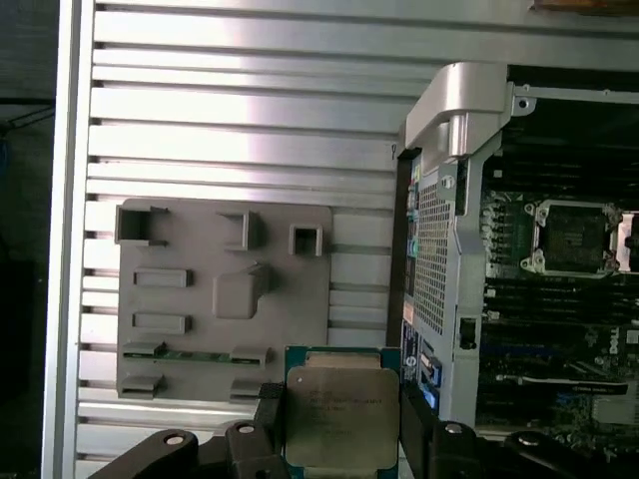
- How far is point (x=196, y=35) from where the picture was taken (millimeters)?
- 412 millimeters
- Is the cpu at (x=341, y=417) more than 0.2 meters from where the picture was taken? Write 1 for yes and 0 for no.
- 0
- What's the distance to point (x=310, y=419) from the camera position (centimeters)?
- 14.8 centimeters
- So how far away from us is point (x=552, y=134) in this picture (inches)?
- 14.1 inches
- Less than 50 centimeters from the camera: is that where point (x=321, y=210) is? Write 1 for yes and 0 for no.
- 1
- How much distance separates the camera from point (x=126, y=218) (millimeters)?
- 381 millimeters
